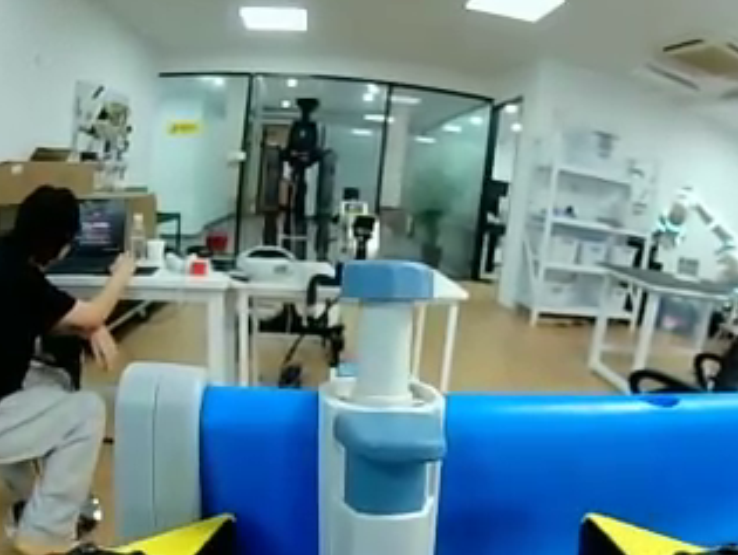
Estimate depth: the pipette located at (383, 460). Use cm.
7.8 centimetres
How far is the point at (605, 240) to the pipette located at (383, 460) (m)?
4.778 metres
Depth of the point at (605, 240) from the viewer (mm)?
4299 millimetres
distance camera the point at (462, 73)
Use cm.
528.7 centimetres
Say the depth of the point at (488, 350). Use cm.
341.1 centimetres
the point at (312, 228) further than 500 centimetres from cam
Nope
